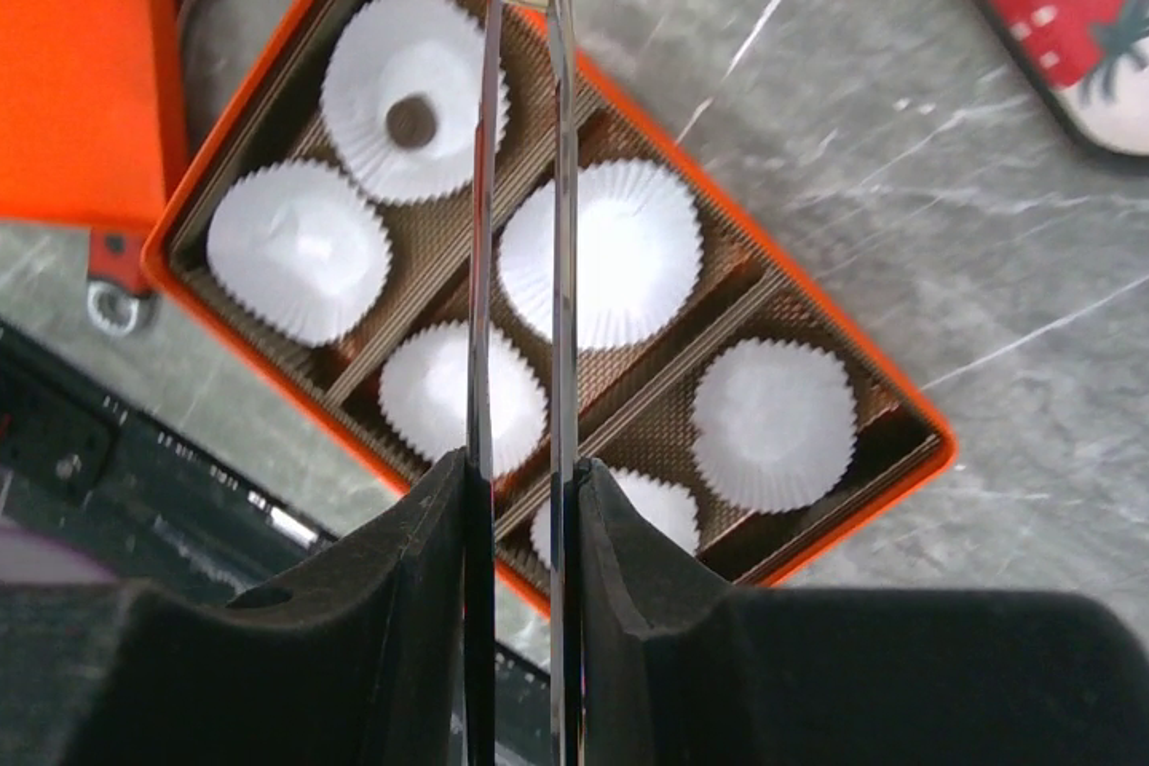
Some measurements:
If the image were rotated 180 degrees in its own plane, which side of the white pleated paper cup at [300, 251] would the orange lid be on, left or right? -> Right.
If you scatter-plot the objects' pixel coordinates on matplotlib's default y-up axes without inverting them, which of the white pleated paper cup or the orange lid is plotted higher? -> The white pleated paper cup.
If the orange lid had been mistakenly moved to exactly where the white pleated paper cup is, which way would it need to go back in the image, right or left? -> Left.
